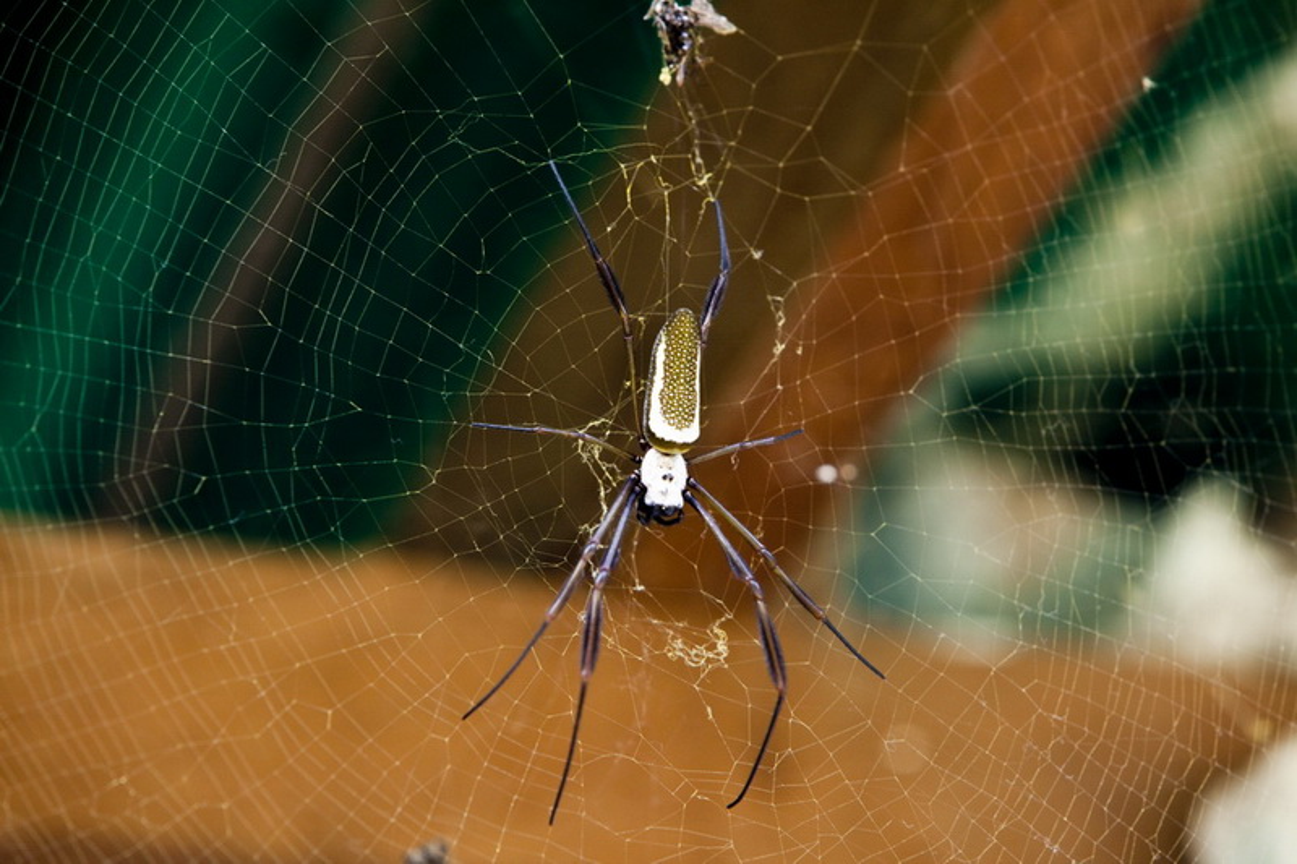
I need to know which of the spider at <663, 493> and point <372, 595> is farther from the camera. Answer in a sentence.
Out of the spider at <663, 493> and point <372, 595>, the one further from the camera is point <372, 595>.

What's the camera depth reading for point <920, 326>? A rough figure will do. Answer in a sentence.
The distance between the lens and point <920, 326> is 0.22 m.

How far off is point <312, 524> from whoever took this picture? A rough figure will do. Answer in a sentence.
Point <312, 524> sits 0.20 m from the camera.

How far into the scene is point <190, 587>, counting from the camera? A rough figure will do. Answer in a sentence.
From the lens, point <190, 587> is about 0.19 m away.

